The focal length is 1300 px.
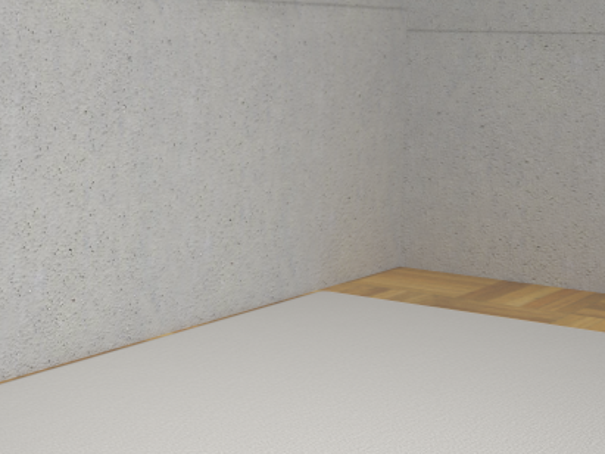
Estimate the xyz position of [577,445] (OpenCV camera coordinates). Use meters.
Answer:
(0.72, 0.57, 3.48)

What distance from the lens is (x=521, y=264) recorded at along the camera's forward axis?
5.74 meters

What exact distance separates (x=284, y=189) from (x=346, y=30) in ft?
2.55

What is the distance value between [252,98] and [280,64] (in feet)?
0.75

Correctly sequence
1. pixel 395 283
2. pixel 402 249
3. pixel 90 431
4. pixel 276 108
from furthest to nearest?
pixel 402 249, pixel 395 283, pixel 276 108, pixel 90 431

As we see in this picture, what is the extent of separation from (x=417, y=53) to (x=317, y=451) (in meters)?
2.90

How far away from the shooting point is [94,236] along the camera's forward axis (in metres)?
4.25

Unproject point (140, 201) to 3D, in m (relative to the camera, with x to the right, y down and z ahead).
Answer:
(-0.55, -0.09, 4.43)

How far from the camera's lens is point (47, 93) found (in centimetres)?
399

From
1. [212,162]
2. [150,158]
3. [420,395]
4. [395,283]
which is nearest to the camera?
[420,395]

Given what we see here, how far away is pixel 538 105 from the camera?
5612mm

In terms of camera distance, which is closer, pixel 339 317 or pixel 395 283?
pixel 339 317

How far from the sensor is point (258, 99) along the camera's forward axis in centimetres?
496

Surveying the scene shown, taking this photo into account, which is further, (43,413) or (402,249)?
(402,249)

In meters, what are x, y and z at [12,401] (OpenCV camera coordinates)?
(-0.83, 0.50, 3.75)

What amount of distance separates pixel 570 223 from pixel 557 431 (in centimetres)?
212

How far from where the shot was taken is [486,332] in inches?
188

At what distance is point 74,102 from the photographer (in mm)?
4098

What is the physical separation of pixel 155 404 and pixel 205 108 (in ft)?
4.33

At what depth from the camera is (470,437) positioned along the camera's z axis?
11.6 feet

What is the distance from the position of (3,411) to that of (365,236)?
245 cm

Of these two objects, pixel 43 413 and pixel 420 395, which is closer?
pixel 43 413

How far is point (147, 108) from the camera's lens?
14.5ft
